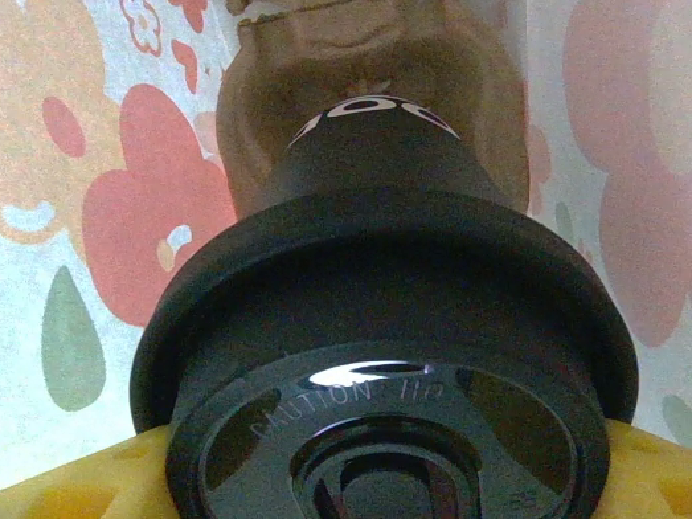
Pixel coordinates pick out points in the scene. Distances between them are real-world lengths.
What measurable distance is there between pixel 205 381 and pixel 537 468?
49 mm

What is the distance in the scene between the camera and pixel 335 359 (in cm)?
6.4

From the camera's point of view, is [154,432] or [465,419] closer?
[465,419]

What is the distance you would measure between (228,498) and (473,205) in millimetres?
57

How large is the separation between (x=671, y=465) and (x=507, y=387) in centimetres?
2.9

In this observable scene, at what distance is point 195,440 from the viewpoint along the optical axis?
7.2 cm

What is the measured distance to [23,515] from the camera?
0.070m

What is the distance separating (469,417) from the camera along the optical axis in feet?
0.230

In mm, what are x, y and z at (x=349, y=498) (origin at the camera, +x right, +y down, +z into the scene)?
(1, 36, 77)

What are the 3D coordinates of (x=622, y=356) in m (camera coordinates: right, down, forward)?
(0.044, 0.015, 0.079)

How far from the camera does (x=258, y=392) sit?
0.068 meters

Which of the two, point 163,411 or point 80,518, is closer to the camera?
point 80,518

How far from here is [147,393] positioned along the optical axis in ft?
0.283

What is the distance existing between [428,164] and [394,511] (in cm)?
6.1

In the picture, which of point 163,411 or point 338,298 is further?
point 163,411

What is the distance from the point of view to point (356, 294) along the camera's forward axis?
67mm

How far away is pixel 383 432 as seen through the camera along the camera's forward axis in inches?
2.78

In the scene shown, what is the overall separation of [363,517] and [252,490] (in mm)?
17

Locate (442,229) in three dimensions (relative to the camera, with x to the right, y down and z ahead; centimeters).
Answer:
(1.3, -0.4, 6.9)

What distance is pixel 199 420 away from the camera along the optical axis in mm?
70
